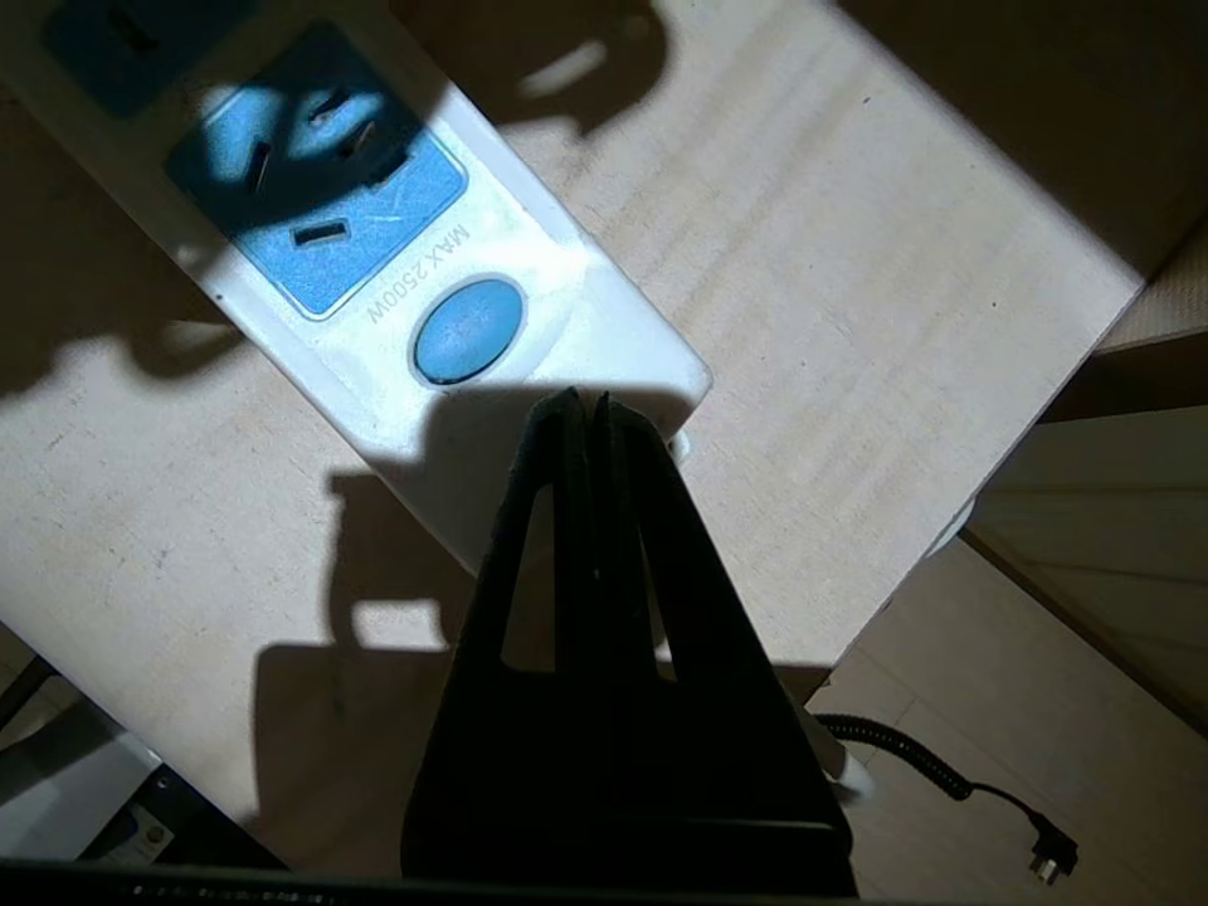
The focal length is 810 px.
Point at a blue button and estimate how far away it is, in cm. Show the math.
Location: (467, 330)
Edge pixels: (424, 375), (513, 285)
Apparent span = √((513 − 424)² + (375 − 285)²) = 127 px
True span ≈ 2.2 cm
Distance from the camera = focal length × true span ÷ apparent span = 810 × 2.2 ÷ 127 = 14.0 cm
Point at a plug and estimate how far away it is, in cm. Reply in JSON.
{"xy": [1053, 846], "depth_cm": 96.2}
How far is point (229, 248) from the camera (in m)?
0.140
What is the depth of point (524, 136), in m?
0.177
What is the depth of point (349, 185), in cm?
14.0
